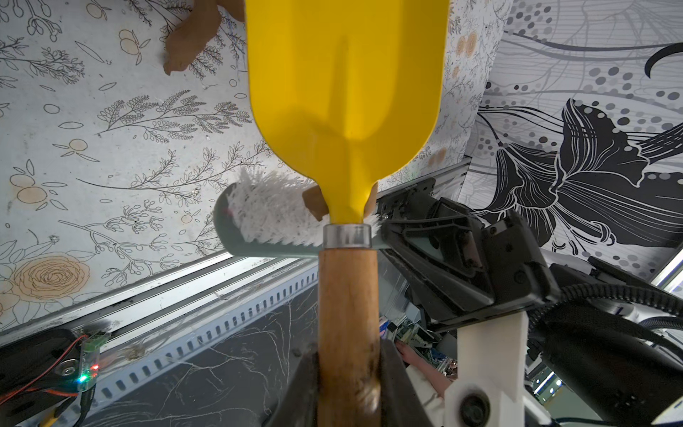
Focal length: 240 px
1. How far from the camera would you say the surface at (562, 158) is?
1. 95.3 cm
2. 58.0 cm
2.
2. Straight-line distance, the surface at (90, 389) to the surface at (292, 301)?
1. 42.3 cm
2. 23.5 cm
2.
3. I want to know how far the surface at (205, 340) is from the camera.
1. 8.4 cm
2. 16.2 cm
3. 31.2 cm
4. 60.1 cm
3.
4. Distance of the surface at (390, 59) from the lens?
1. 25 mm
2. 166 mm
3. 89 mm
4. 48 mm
3.
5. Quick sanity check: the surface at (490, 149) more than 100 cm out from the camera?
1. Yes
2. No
2.
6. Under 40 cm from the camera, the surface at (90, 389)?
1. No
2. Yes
2.
